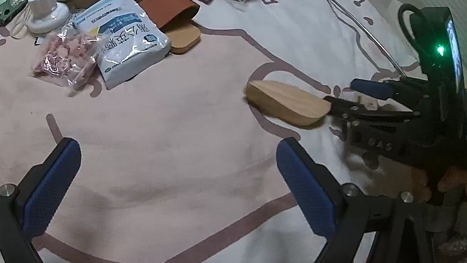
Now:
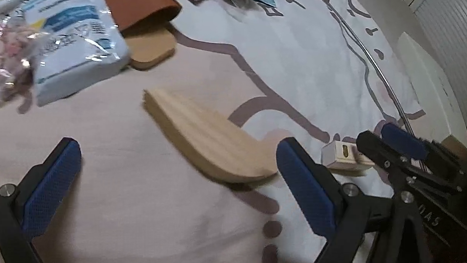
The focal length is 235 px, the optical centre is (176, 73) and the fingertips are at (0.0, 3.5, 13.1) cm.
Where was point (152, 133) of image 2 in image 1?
[199, 93]
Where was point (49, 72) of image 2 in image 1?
[112, 63]
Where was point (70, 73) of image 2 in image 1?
[128, 61]
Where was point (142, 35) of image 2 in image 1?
[175, 30]
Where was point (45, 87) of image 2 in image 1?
[112, 74]
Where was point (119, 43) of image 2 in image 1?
[161, 36]
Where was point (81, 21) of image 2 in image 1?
[129, 25]
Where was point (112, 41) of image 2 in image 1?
[155, 35]
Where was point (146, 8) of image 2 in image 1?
[174, 10]
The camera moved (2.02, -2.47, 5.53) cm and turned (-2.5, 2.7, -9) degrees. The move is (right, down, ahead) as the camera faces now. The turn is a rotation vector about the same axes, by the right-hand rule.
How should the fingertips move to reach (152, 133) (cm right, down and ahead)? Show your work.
Match in image 1: (199, 93)
Lens distortion: small
Without the rotation = (199, 93) rotated by (2.5, -2.7, 9) degrees = (185, 85)
Disparity in y = 85 − 133 = -48 px
Pixels from centre = 85 − 73 = 12 px
Depth = (focal length × move down − pixels from centre × move ahead) ÷ disparity = (235 × (-2.47) − 12 × 5.53) ÷ (-48) = (-580.45 − 66.36) ÷ (-48) = -646.81 ÷ (-48) = 13.5 cm
Right of the camera = (x − centre x) × depth ÷ focal length = (152 − 176) × 13.5 ÷ 235 = -1.4 cm
Down from the camera = (y − centre y) × depth ÷ focal length = (133 − 73) × 13.5 ÷ 235 = 3.4 cm
Offset = (right, down, depth) − fingertips = (-1.4, 3.4, 13.5) − (0.0, 3.5, 13.1) = (-1.4, -0.1, 0.4) cm
Between the fingers? yes
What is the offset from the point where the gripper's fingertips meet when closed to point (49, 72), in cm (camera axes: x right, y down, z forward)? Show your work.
Match in image 1: (112, 63)
Lens distortion: too large to triangulate
Depth ≈ 13.0 cm
Right of the camera ≈ -7.8 cm
Down from the camera ≈ -0.1 cm
Offset = (right, down, depth) − fingertips = (-7.8, -0.1, 13.0) − (0.0, 3.5, 13.1) = (-7.8, -3.6, -0.1) cm
Between the fingers? no
